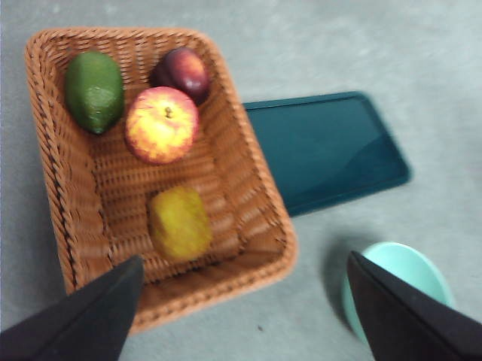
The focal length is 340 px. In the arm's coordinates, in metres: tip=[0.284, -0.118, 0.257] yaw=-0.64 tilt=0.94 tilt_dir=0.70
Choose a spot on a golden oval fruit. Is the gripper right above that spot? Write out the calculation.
Golden oval fruit: pixel (178, 222)
Where the gripper would land: (171, 339)
Error right in the picture ≈ -0.011 m, after correcting for the viewing angle (in raw pixels, the point is right of the landing spot)
Error up in the picture ≈ 0.085 m
Picture right, in the arm's axes = (cos(yaw), sin(yaw)) = (cos(-0.64), sin(-0.64)) = (0.802, -0.597)
Picture up, in the arm's axes = (-sin(yaw), cos(yaw)) = (0.597, 0.802)
Move = error right · picture right + error up · picture up = -0.011 · (0.802, -0.597) + 0.085 · (0.597, 0.802) = (0.042, 0.075) m
Goal = tip + move = (0.284, -0.118) + (0.042, 0.075) = (0.326, -0.043) m
Length of the move = √(0.042² + 0.075²) = 0.086 m
Lined up (within 0.02 m)? 0.086 ≥ 0.02, so no
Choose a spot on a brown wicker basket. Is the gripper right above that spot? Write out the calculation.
Brown wicker basket: pixel (264, 197)
Where the gripper would land: (171, 339)
Error right in the picture ≈ 0.071 m
Error up in the picture ≈ 0.125 m
Picture right, in the arm's axes = (cos(yaw), sin(yaw)) = (cos(-0.64), sin(-0.64)) = (0.802, -0.597)
Picture up, in the arm's axes = (-sin(yaw), cos(yaw)) = (0.597, 0.802)
Move = error right · picture right + error up · picture up = 0.071 · (0.802, -0.597) + 0.125 · (0.597, 0.802) = (0.132, 0.058) m
Goal = tip + move = (0.284, -0.118) + (0.132, 0.058) = (0.416, -0.060) m
Length of the move = √(0.132² + 0.058²) = 0.144 m
Lined up (within 0.02 m)? 0.144 ≥ 0.02, so no
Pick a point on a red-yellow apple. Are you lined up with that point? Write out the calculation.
Red-yellow apple: pixel (162, 124)
Where the gripper would land: (171, 339)
Error right in the picture ≈ -0.038 m
Error up in the picture ≈ 0.169 m
Picture right, in the arm's axes = (cos(yaw), sin(yaw)) = (cos(-0.64), sin(-0.64)) = (0.802, -0.597)
Picture up, in the arm's axes = (-sin(yaw), cos(yaw)) = (0.597, 0.802)
Move = error right · picture right + error up · picture up = -0.038 · (0.802, -0.597) + 0.169 · (0.597, 0.802) = (0.070, 0.158) m
Goal = tip + move = (0.284, -0.118) + (0.070, 0.158) = (0.354, 0.040) m
Length of the move = √(0.070² + 0.158²) = 0.173 m
Lined up (within 0.02 m)? 0.173 ≥ 0.02, so no
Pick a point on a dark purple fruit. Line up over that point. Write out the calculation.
Dark purple fruit: pixel (183, 71)
Where the gripper would land: (171, 339)
Error right in the picture ≈ -0.025 m, after correcting for the viewing angle (in raw pixels, the point is right of the landing spot)
Error up in the picture ≈ 0.242 m
Picture right, in the arm's axes = (cos(yaw), sin(yaw)) = (cos(-0.64), sin(-0.64)) = (0.802, -0.597)
Picture up, in the arm's axes = (-sin(yaw), cos(yaw)) = (0.597, 0.802)
Move = error right · picture right + error up · picture up = -0.025 · (0.802, -0.597) + 0.242 · (0.597, 0.802) = (0.124, 0.209) m
Goal = tip + move = (0.284, -0.118) + (0.124, 0.209) = (0.408, 0.091) m
Length of the move = √(0.124² + 0.209²) = 0.243 m
Lined up before the move (within 0.02 m)? 0.243 ≥ 0.02, so no
